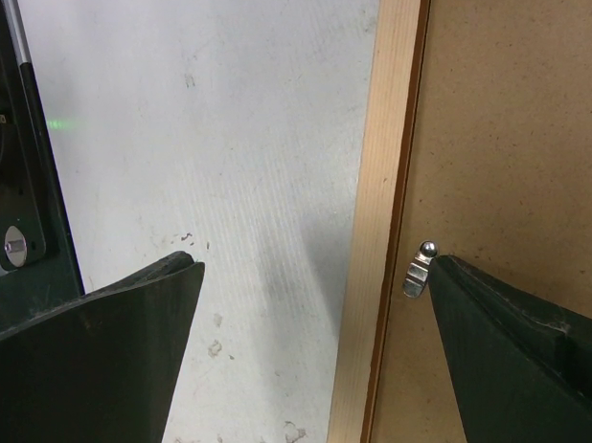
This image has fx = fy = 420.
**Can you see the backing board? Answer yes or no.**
yes

